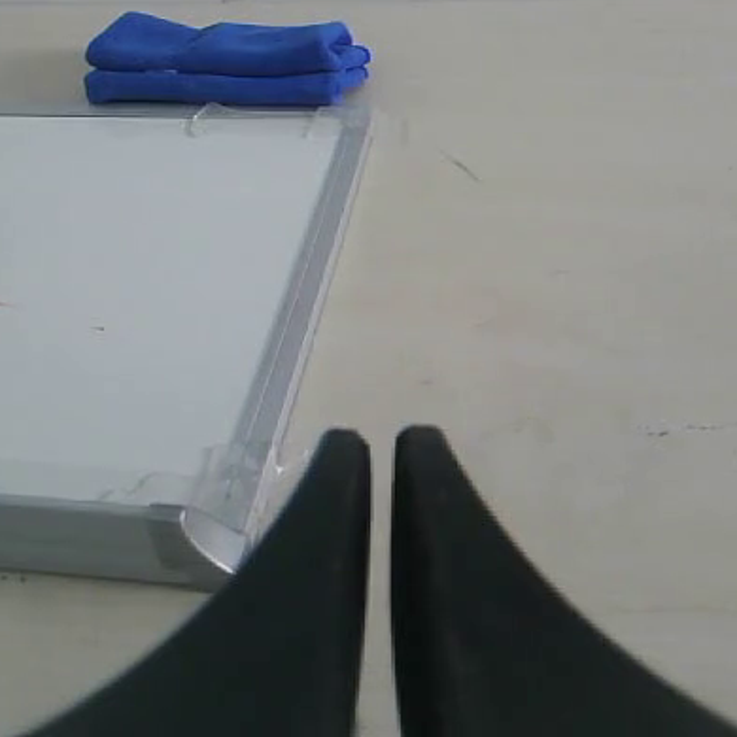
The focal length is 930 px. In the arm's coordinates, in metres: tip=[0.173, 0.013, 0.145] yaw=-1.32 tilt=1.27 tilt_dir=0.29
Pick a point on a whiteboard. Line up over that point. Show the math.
Whiteboard: pixel (40, 303)
Spot straight below the gripper: below the picture
Error right in the picture ≈ -0.170 m
Error up in the picture ≈ 0.241 m
Picture right, in the arm's axes = (cos(yaw), sin(yaw)) = (cos(-1.32), sin(-1.32)) = (0.248, -0.969)
Picture up, in the arm's axes = (-sin(yaw), cos(yaw)) = (0.969, 0.248)
Move = error right · picture right + error up · picture up = -0.170 · (0.248, -0.969) + 0.241 · (0.969, 0.248) = (0.191, 0.224) m
Goal = tip + move = (0.173, 0.013) + (0.191, 0.224) = (0.364, 0.237) m
Length of the move = √(0.191² + 0.224²) = 0.294 m
Lined up already (within 0.02 m)? 0.294 ≥ 0.02, so no
